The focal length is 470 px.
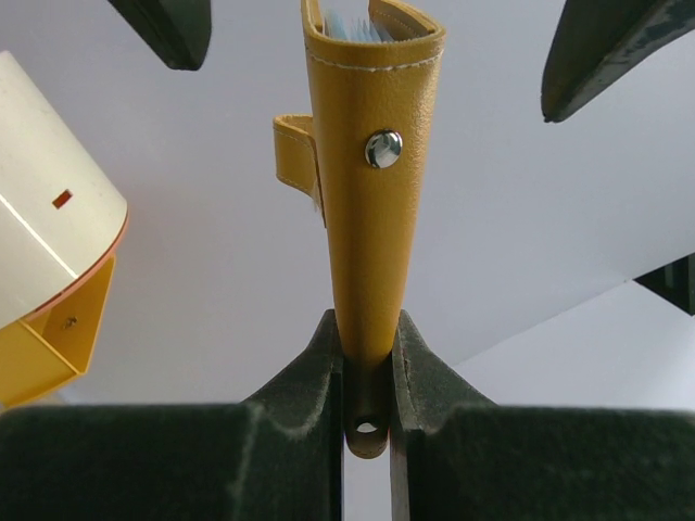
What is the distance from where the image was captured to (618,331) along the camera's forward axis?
0.791 metres

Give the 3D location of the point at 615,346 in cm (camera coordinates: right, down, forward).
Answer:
(45.4, 14.6, 76.9)

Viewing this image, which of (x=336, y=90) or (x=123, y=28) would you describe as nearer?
(x=336, y=90)

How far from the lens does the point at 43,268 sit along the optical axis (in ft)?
1.284

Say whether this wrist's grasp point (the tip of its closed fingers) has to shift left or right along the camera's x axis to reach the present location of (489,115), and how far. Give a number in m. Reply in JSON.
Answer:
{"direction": "right", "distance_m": 0.197}

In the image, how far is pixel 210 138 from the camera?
61.3cm

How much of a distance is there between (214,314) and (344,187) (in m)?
0.658

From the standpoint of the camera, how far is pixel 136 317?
0.681m

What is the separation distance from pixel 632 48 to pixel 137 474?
0.294 ft

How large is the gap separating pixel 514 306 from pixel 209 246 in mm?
527

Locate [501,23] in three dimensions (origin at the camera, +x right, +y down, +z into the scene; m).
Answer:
(0.205, -0.316, 0.619)

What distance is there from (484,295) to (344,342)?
74.1 cm

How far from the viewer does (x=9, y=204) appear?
370 mm

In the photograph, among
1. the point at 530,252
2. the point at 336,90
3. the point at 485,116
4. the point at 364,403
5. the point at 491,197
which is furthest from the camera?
the point at 530,252

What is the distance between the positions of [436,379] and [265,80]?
58.3 centimetres

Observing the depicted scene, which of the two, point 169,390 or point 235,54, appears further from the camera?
point 169,390

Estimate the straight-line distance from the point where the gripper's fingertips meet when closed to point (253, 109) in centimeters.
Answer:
52.3

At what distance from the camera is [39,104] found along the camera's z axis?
42.1cm

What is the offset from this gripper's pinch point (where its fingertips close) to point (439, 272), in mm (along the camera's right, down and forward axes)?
(143, 3, 609)

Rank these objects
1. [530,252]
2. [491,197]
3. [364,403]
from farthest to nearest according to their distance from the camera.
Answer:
[530,252]
[491,197]
[364,403]

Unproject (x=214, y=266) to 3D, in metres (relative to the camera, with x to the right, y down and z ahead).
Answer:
(-0.187, 0.009, 0.678)

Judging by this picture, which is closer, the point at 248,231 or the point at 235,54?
the point at 235,54

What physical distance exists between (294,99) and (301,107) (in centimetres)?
1.4

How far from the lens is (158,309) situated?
0.683 metres

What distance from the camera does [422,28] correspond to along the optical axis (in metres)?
0.077

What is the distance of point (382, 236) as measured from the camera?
90mm

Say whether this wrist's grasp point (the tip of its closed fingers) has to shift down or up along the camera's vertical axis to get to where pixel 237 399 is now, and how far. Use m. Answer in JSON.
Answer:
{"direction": "down", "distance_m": 0.209}
